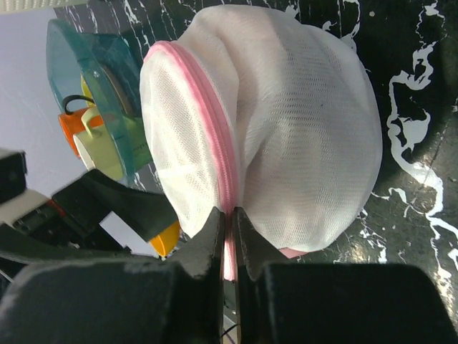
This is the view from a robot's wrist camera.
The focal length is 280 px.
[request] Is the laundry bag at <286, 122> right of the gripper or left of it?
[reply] right
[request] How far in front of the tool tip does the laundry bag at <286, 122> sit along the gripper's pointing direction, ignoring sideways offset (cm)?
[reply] 1.9 cm
